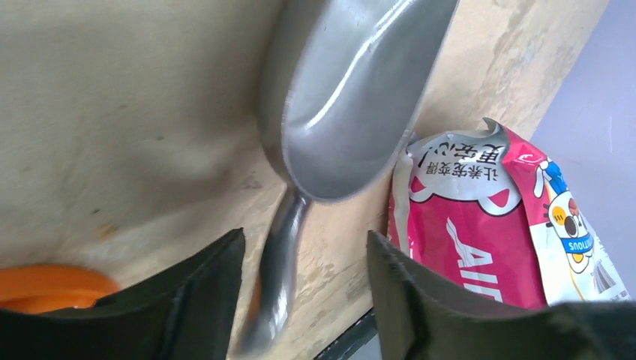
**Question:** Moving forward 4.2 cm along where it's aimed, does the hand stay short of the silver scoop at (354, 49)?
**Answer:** Yes

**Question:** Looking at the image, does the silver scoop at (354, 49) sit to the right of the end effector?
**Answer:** Yes

